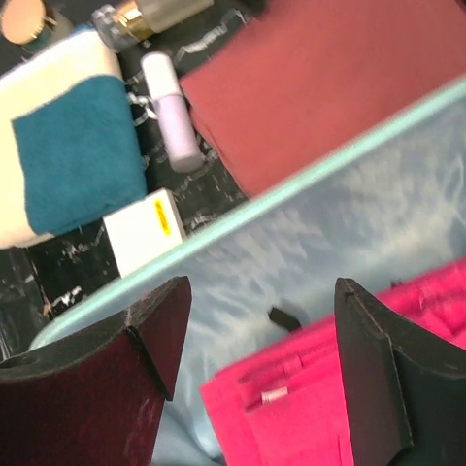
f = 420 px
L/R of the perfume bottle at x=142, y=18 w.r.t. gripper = left
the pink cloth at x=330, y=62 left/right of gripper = right
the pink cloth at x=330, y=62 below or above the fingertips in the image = above
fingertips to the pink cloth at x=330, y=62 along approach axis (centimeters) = 28
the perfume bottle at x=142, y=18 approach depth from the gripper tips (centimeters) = 36
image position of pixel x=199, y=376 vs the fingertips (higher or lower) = lower
